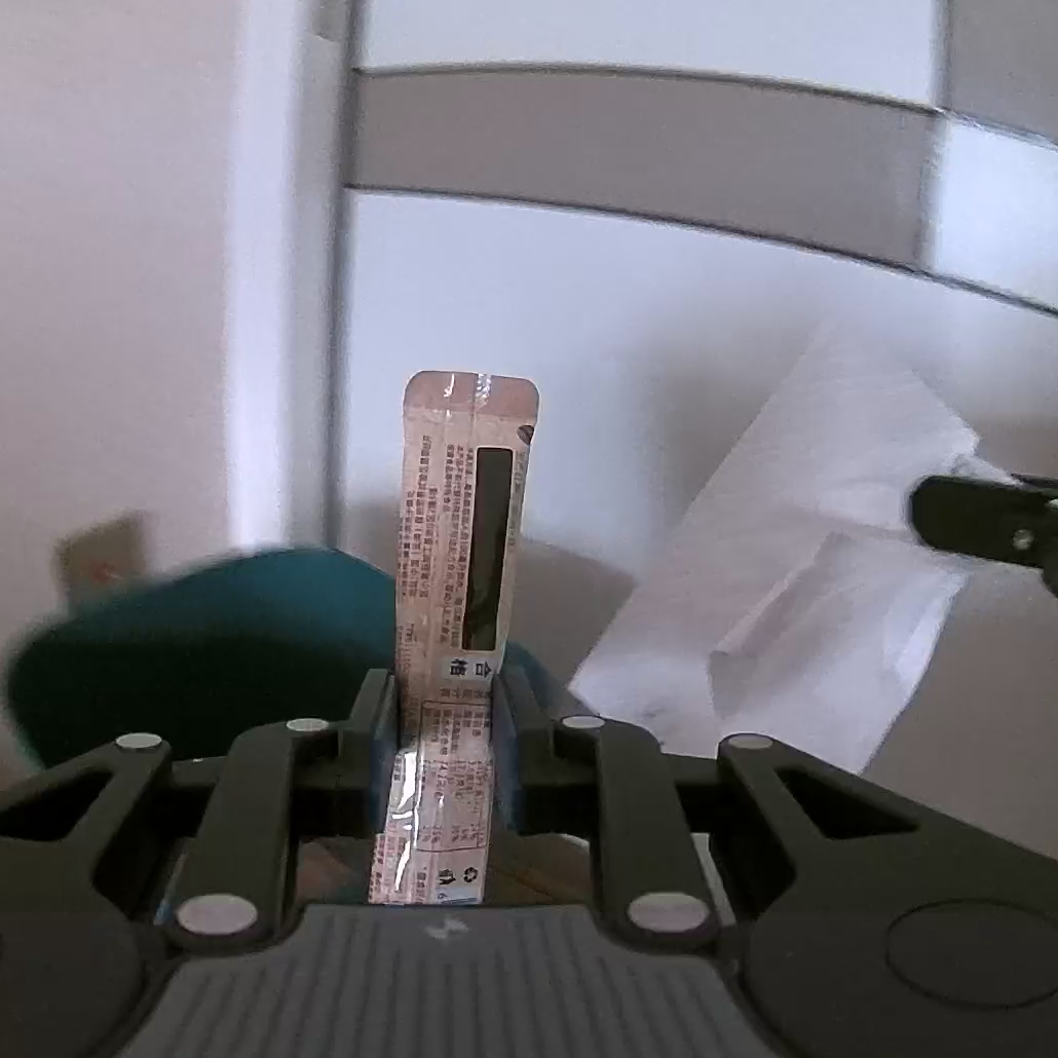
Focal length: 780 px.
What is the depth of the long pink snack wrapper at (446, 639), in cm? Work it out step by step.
Real size: about 1.8 cm
Opposite edges: (396, 636), (505, 644)
Apparent size = sqrt((505 - 396)^2 + (644 - 636)^2) = 109 px
Distance from the camera = focal length * real size / apparent size = 780 * 1.8 / 109 = 12.9 cm
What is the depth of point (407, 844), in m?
0.128
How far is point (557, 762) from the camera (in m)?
0.095
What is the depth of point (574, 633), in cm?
65.0
